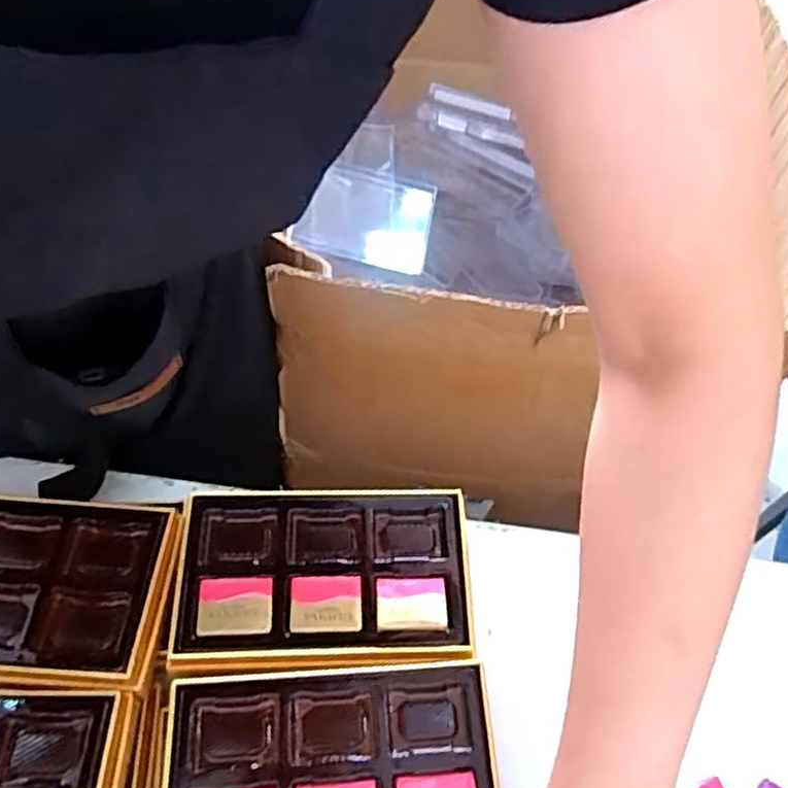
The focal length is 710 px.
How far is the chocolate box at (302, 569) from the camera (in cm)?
41.2
